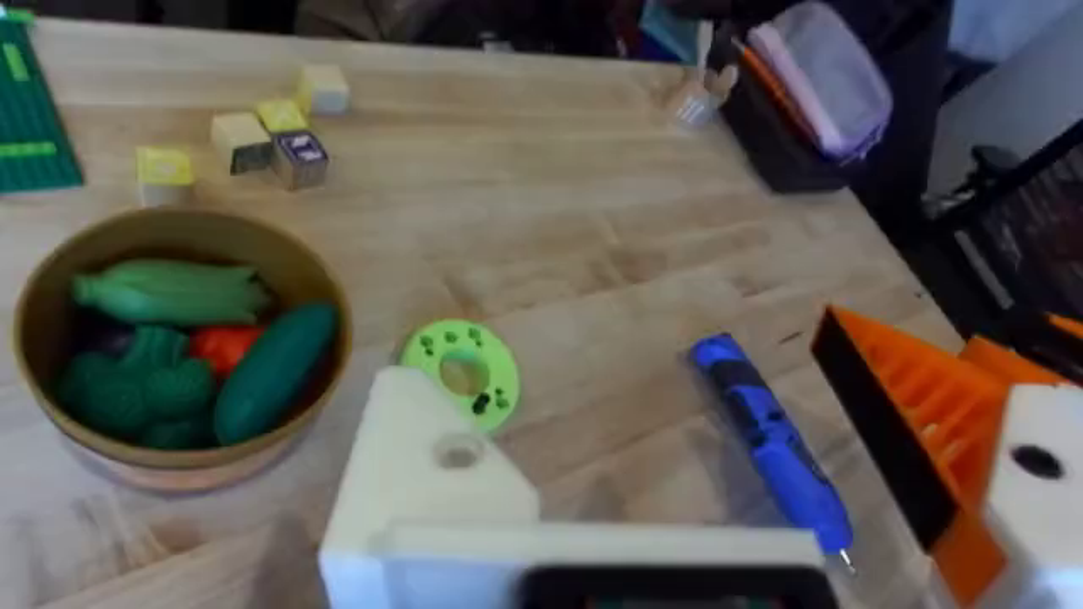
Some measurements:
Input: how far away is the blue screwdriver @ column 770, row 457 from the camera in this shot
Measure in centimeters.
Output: 51.7 centimeters
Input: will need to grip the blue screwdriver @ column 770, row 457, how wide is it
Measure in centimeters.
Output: 4.5 centimeters
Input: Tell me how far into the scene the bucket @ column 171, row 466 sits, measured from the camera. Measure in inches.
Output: 10.8 inches
